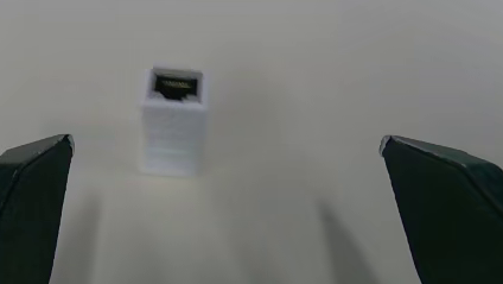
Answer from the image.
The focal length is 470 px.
- Estimate the white coupler located at (173,122)'s real width, not how big it looks in the image.
- Somewhere near 0.8 inches.
- how long the white coupler located at (173,122) in real life
- Looks like 1.4 inches.
